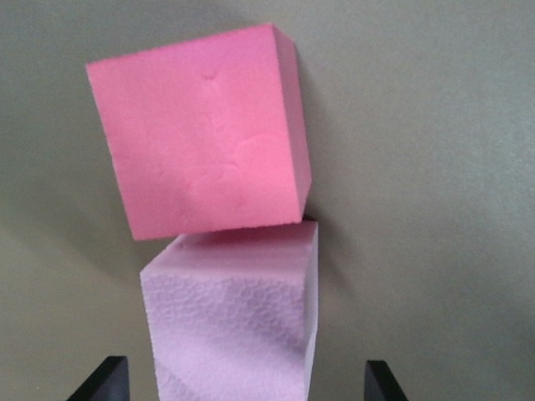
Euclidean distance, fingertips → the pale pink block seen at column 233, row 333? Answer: I estimate 34 mm.
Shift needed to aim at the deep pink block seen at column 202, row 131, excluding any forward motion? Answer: 11 mm to the left and 95 mm up should do it.
